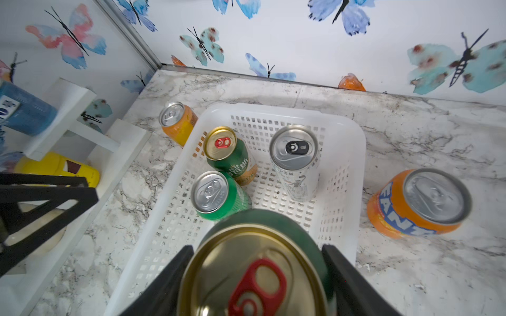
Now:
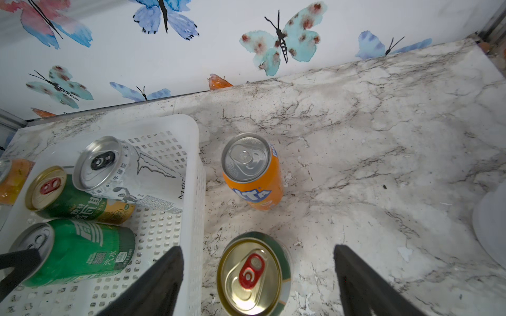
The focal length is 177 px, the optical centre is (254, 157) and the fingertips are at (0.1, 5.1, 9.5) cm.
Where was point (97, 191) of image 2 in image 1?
[290, 173]
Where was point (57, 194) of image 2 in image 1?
[228, 152]
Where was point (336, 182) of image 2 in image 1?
[487, 246]
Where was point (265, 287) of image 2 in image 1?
out of view
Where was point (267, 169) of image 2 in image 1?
[461, 220]
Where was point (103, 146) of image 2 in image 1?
[296, 133]
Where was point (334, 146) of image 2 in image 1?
[493, 205]
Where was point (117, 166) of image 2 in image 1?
[312, 159]
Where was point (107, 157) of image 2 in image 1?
[303, 146]
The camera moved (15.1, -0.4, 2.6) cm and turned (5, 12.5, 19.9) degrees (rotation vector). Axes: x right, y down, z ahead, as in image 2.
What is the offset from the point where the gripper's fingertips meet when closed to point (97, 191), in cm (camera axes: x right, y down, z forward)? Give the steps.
In image 1: (290, 173)
Lens distortion: small
Without the rotation = (290, 173) rotated by (-5, -12.5, -19.9) degrees = (258, 181)
Disparity in x = 258 − 97 = 161 px
Pixels from centre = 258 − 254 = 4 px
Depth = (focal length × move right − pixels from centre × move ahead) / disparity = (177 × 15.1 − 4 × 2.6) / 161 = (2672.7 − 10.4) / 161 = 2662.3 / 161 = 16.5 cm
Right of the camera ≈ -14.6 cm
Down from the camera ≈ 3.0 cm
Offset = (right, down, depth) − fingertips = (-14.6, 3.0, 16.5) − (0.1, 5.1, 9.5) = (-14.7, -2.1, 7.0) cm
Between the fingers? no
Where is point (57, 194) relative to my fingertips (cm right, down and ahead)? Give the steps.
In image 1: (228, 152)
Lens distortion: small
Without the rotation = (228, 152) rotated by (-5, -12.5, -19.9) degrees = (190, 184)
Disparity in x = 190 − 57 = 133 px
Pixels from centre = 190 − 254 = -64 px
Depth = (focal length × move right − pixels from centre × move ahead) / disparity = (177 × 15.1 − (-64) × 2.6) / 133 = (2672.7 − (-166.4)) / 133 = 2839.1 / 133 = 21.3 cm
Right of the camera ≈ -23.8 cm
Down from the camera ≈ 4.2 cm
Offset = (right, down, depth) − fingertips = (-23.8, 4.2, 21.3) − (0.1, 5.1, 9.5) = (-23.9, -0.9, 11.8) cm
Between the fingers? no
